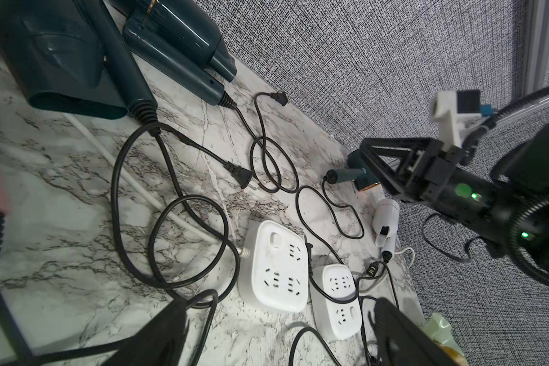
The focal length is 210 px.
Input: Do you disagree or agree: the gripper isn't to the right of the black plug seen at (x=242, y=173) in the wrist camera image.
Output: disagree
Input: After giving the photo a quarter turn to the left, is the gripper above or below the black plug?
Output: above
